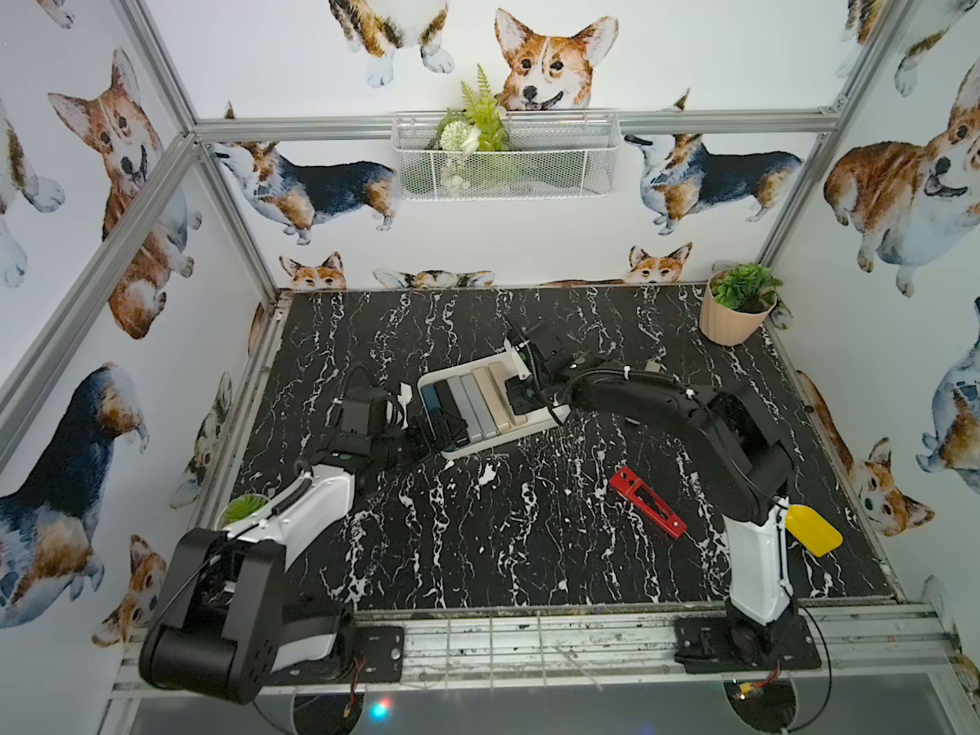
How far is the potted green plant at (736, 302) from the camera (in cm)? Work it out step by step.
Physical size ≈ 13.4 cm
Endpoints: (707, 284), (764, 320)
Apparent size = √((764 - 707)² + (320 - 284)²) = 67 px
Focal length ≈ 510 px
Depth = focal length · physical size / apparent size = 510 · 13.4 / 67 = 102.0 cm
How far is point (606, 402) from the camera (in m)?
0.665
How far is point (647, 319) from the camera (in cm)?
118.1
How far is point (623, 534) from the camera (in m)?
0.868
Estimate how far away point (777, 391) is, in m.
1.056
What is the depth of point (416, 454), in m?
0.793
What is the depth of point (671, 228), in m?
1.166
